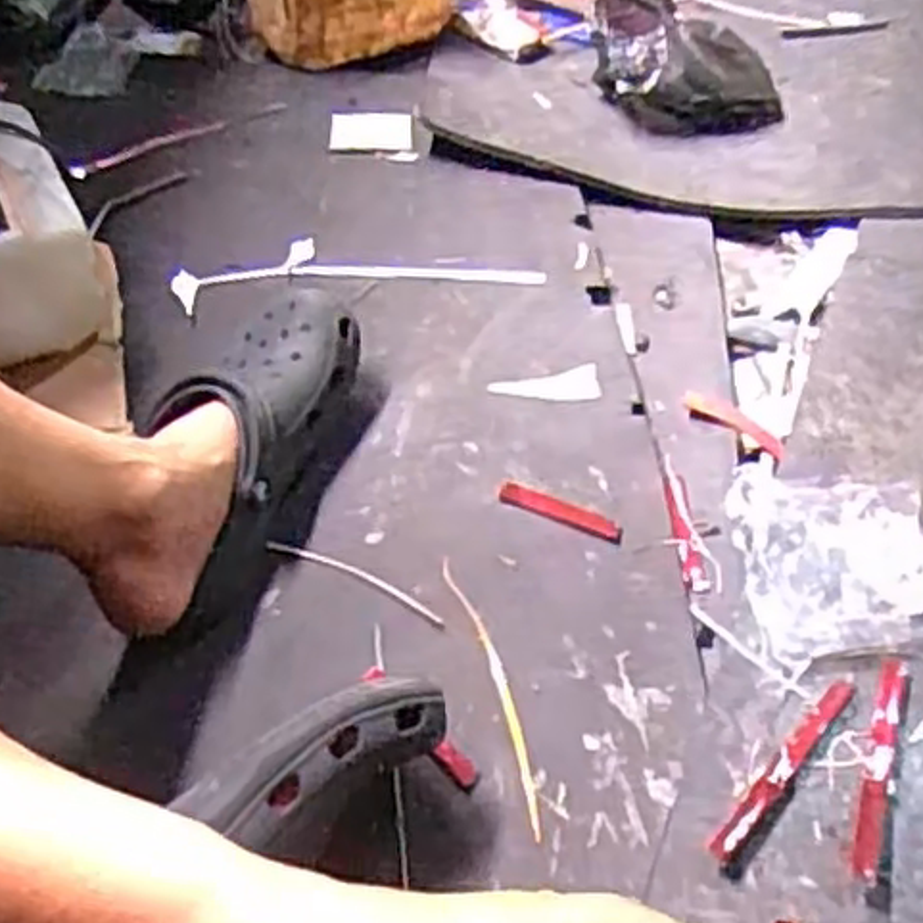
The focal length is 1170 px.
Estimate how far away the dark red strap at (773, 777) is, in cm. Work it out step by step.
Opposite edges: (851, 680), (716, 864)
Physical size ≈ 12.5 cm
Size in the image = √((851 - 716)² + (864 - 680)²) = 228 px
Depth = focal length × physical size / size in the image = 1170 × 12.5 / 228 = 64.1 cm
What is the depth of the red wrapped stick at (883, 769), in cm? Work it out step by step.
Opposite edges: (890, 659), (868, 902)
Physical size ≈ 13.4 cm
Size in the image = √((890 - 868)² + (902 - 659)²) = 244 px
Depth = focal length × physical size / size in the image = 1170 × 13.4 / 244 = 64.3 cm
